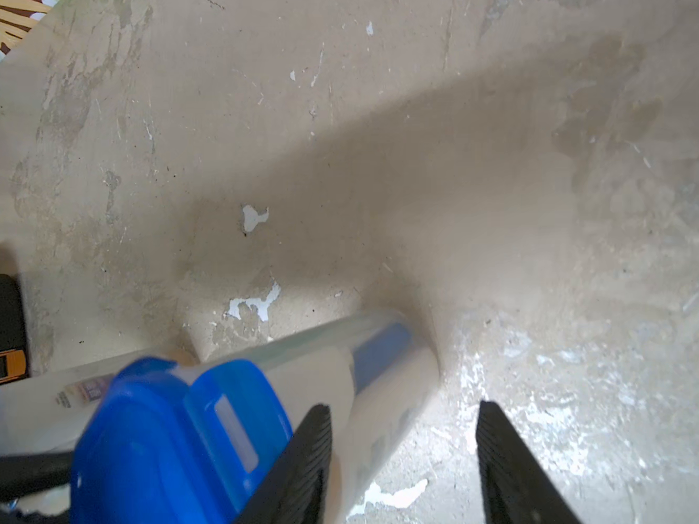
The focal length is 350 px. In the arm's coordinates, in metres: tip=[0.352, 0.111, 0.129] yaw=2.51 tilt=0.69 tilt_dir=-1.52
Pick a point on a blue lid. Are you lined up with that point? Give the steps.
Blue lid: at (177, 449)
Spot straight below the gripper: (500, 328)
Error right in the image ≈ -0.054 m
Error up in the image ≈ -0.007 m
Image right, in the arm's axes = (cos(yaw), sin(yaw)) = (cos(2.51), sin(2.51)) = (-0.807, 0.590)
Image up, in the arm's axes = (-sin(yaw), cos(yaw)) = (-0.590, -0.807)
Move = error right × image right + error up × image up = -0.054 × (-0.807, 0.590) + (-0.007) × (-0.590, -0.807) = (0.048, -0.026) m
Goal = tip + move = (0.352, 0.111) + (0.048, -0.026) = (0.400, 0.085) m
Distance to move = √(0.048² + (-0.026)²) = 0.055 m
Lined up (within 0.02 m)? 0.055 ≥ 0.02, so no
